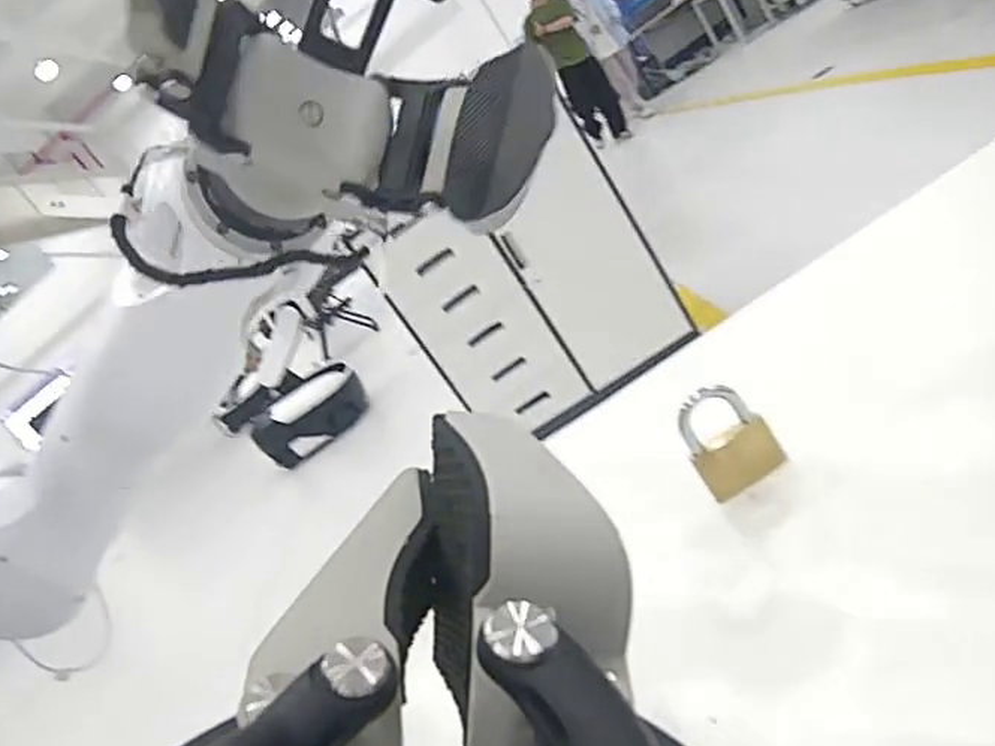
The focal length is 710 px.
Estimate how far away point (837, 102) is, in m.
3.41
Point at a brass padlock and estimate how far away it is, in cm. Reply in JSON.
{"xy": [742, 452], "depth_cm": 39.4}
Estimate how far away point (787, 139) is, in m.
3.48
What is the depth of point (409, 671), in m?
0.49
